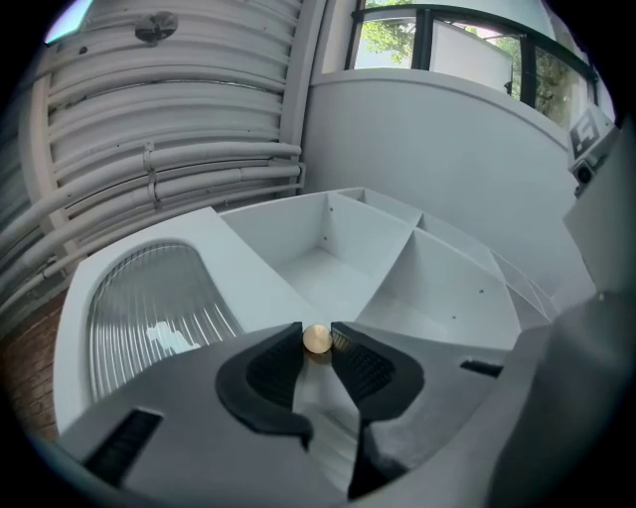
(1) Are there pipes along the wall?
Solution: Yes, white ones.
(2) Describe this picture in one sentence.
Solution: A fisheye view shows a gripper with black fingertips holding a small round tan object in front of a white unit with open compartments and a ribbed oval panel, with white pipes and a window behind it.
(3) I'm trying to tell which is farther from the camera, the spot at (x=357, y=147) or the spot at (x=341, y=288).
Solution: spot at (x=357, y=147)
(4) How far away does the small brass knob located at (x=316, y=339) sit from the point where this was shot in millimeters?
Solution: 104
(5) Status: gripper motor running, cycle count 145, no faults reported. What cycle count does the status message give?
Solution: 145 cycles
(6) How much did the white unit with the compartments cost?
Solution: I can't tell from the photo.
